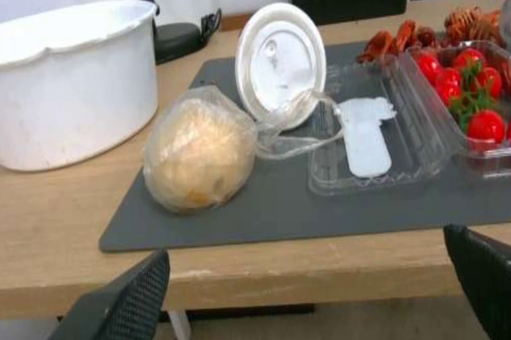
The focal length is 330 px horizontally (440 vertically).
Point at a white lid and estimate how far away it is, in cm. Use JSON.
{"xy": [280, 53], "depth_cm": 31.6}
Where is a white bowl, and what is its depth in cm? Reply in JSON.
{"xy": [52, 87], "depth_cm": 30.7}
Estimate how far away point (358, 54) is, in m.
0.497
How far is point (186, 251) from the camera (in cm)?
23.7
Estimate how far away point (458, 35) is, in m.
0.417
